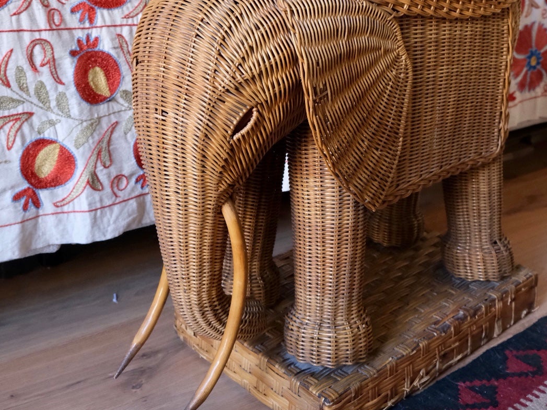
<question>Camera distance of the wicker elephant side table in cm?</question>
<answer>105.1</answer>
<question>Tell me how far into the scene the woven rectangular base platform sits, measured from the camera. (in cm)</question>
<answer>115.9</answer>
